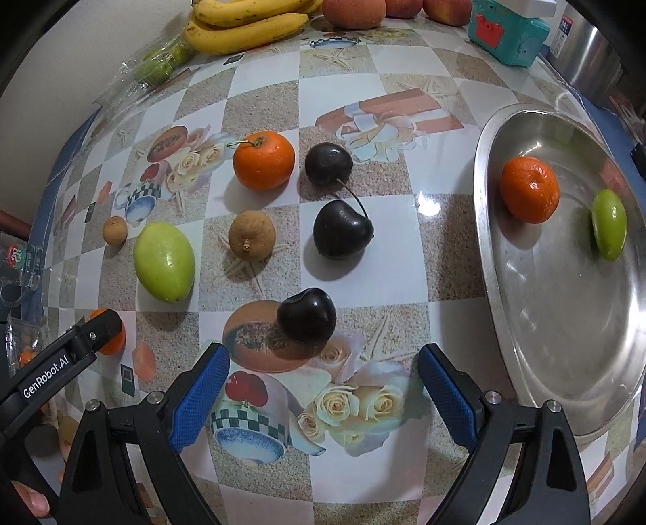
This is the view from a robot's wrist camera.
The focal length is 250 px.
[request] From this vantage point, how far off is the point at [362, 110]?
[reply] That's 5.6 inches.
[request] please estimate depth for the point at [258, 94]
[reply] Approximately 6.3 inches.
[request] What distance is the point at [254, 458] from the camera at?
[reply] Depth: 4.5 inches.
[request] So how far away from us is the point at [456, 203] in this picture?
[reply] 4.8 inches or so.
[request] Given 6 inches, is the point at [335, 352] nearer the camera than that?
[reply] Yep.
[request] How far off is the point at [392, 236] from whoever took this picture?
[reply] Somewhere near 5.0 inches.
[request] Tell me the distance from the viewpoint to the point at [370, 339].
[reply] 4.7 inches or so.
